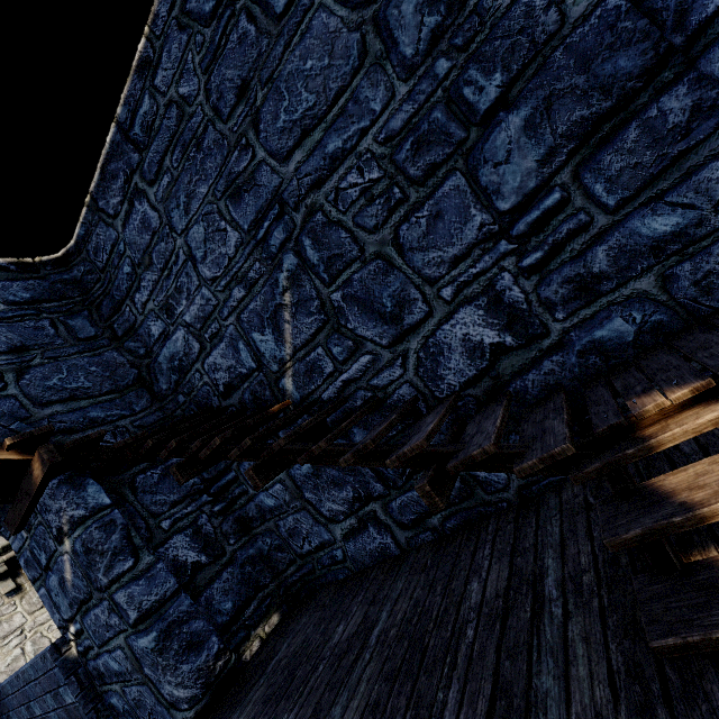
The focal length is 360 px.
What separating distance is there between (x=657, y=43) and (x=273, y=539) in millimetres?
5654

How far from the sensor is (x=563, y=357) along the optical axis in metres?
2.68

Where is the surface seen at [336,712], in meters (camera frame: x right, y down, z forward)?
(-0.15, 2.30, 2.34)

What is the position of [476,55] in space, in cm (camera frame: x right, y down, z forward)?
(82, -211, 250)

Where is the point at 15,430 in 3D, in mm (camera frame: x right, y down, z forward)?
(-3620, 750, 3779)

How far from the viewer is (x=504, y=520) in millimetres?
2998

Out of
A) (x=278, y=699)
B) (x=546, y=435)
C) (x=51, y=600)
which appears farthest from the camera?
(x=51, y=600)

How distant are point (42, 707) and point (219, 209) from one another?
7.42 m

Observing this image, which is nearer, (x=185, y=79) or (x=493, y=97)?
(x=493, y=97)

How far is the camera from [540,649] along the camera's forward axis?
1.76m

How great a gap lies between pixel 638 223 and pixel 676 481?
1610 mm

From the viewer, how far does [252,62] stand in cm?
329

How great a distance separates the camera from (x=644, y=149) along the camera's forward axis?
222 centimetres

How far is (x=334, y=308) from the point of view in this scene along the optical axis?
349cm

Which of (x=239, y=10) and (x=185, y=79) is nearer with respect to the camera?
(x=239, y=10)

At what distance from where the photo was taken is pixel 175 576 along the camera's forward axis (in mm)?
4047

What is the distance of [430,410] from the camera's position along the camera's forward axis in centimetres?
312

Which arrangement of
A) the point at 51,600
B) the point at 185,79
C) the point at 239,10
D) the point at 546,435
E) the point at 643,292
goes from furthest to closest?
1. the point at 51,600
2. the point at 185,79
3. the point at 239,10
4. the point at 643,292
5. the point at 546,435

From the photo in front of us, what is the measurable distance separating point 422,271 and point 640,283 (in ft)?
4.89

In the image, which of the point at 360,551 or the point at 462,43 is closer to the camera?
the point at 462,43

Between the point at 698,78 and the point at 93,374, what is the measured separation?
628 cm

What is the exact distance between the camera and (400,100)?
279 cm

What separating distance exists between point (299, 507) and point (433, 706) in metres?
2.70
